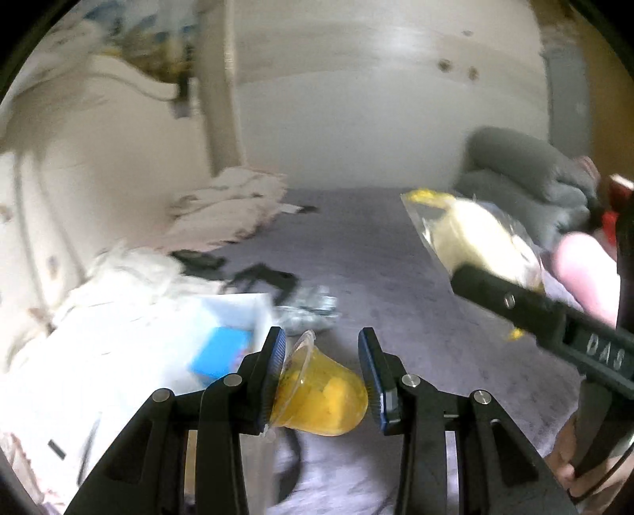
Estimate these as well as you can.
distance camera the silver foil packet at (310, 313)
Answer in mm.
Maybe 434 mm.
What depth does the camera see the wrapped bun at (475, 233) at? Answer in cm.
It's roughly 11.1 cm from the lens.
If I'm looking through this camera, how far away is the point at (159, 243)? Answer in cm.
68.3 cm from the camera.
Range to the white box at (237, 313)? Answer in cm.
About 29.4 cm.
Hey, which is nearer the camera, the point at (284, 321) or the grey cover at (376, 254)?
That would be the point at (284, 321).
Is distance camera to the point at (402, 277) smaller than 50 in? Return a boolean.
True
